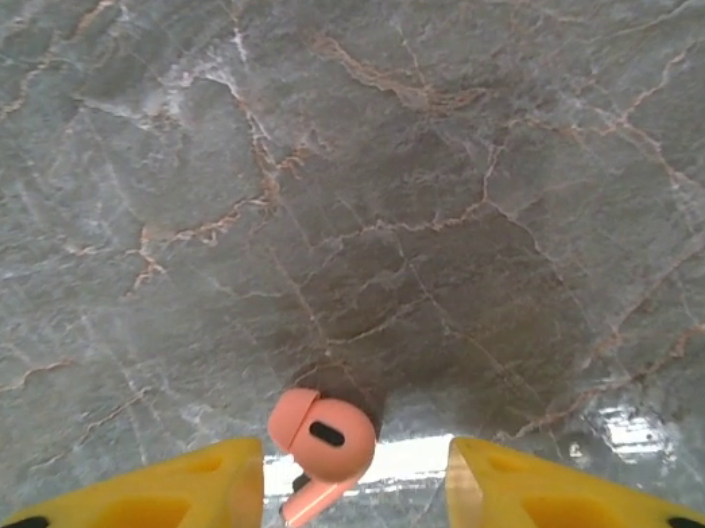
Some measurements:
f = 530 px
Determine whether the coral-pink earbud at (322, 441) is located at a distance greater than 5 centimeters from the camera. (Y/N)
Y

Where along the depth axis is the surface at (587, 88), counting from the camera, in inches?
3.4 inches

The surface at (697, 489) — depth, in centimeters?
9.6 centimeters

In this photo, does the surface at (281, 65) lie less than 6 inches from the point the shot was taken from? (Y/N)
Y

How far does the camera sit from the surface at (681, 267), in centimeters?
8.9 centimeters

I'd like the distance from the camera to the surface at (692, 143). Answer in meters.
0.084 meters

